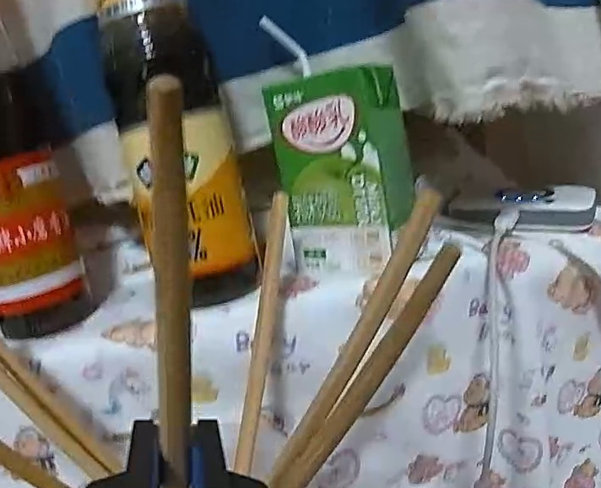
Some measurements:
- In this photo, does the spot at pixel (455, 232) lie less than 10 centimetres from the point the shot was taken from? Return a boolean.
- False
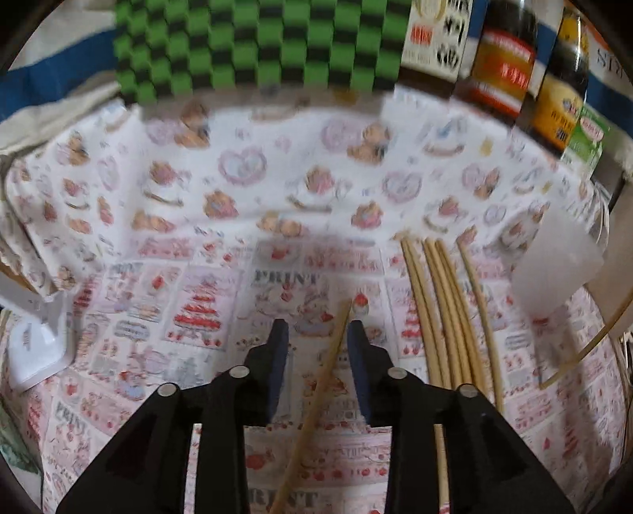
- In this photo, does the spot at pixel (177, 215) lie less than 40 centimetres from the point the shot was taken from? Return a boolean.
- True
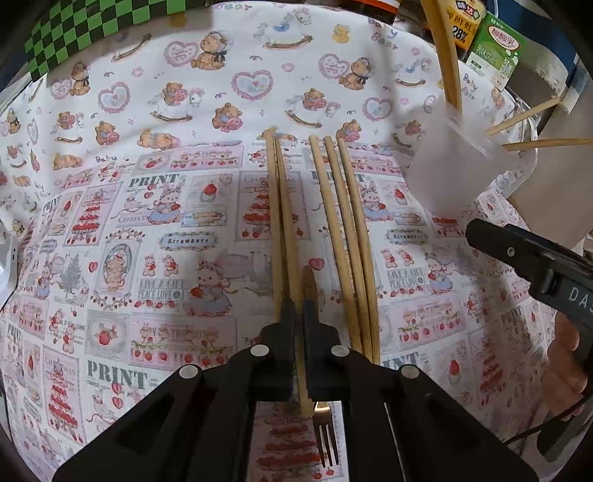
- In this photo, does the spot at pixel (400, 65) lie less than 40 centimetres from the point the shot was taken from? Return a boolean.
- True
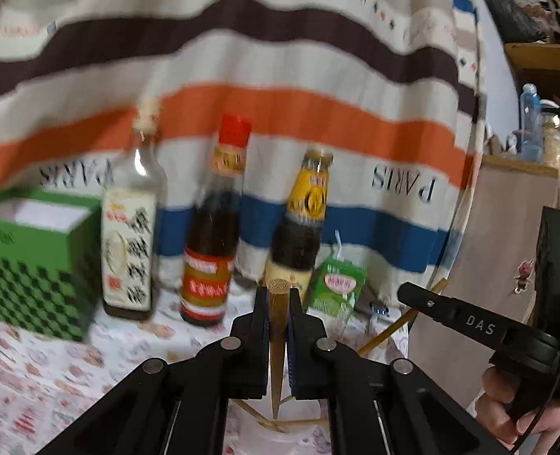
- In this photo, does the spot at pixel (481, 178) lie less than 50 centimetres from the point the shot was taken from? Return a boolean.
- True
